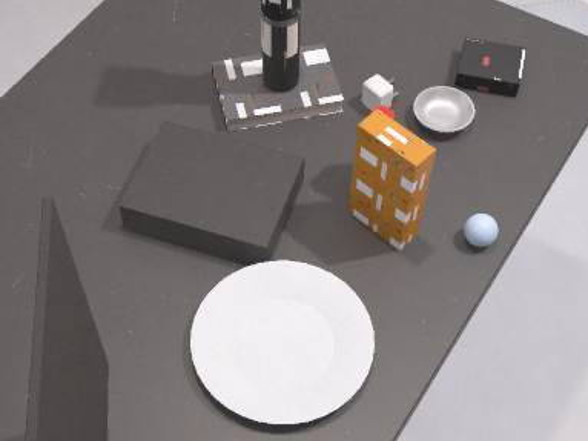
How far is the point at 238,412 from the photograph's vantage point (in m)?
1.080

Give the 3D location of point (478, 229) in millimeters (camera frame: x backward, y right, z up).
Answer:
(-1209, 235, -12)

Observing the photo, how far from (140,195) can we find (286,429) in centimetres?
36.3

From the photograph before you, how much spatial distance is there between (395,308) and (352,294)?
0.192 feet

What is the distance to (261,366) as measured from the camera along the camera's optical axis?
1.130 meters

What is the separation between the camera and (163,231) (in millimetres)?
1227

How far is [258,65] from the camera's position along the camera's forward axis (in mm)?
1389

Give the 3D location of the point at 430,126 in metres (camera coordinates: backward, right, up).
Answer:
(-1.327, 0.191, 0.131)

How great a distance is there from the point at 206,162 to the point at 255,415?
1.182 feet

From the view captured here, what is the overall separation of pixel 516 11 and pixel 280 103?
0.427 meters

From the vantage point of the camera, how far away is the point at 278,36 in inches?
49.73

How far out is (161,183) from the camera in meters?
1.233

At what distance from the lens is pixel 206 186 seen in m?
1.231

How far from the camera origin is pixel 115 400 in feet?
3.625

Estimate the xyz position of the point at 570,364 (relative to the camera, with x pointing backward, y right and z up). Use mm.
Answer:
(-2034, 591, -310)

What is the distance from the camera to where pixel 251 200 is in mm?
1219
